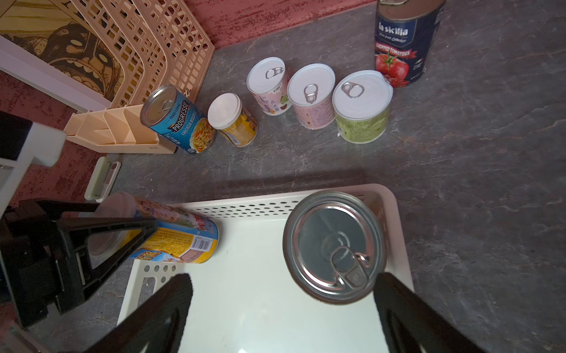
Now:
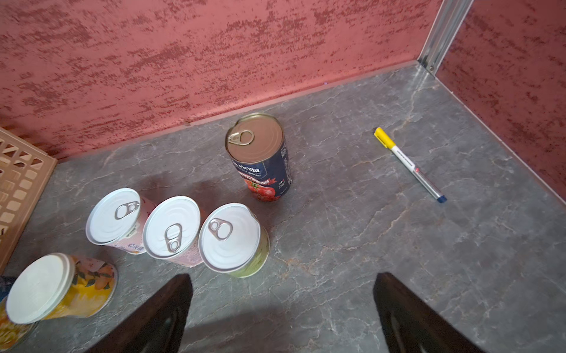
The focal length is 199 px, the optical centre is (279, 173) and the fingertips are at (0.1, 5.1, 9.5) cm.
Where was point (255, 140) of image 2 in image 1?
[410, 0]
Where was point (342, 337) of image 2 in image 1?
[448, 204]
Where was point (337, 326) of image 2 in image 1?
[445, 195]
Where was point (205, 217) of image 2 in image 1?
[338, 81]
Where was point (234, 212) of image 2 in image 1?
[367, 78]
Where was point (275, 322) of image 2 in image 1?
[381, 179]
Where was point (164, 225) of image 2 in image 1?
[303, 84]
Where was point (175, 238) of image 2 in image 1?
[312, 94]
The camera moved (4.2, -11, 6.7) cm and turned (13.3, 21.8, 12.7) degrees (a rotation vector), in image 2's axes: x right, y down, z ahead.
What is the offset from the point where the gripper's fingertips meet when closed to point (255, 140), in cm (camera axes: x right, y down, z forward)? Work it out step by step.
In image 1: (410, 0)
Lens distortion: small, but non-square pixels can throw off triangulation
Depth ~ 24.1 cm
Right of the camera ~ -2.8 cm
Down from the camera ~ -3.7 cm
From the fingertips = (right, down, depth) - fingertips = (-2.8, -3.7, 24.1) - (0.1, 5.1, 9.5) = (-2.9, -8.8, 14.6) cm
Would the fingertips close on that exact spot? no
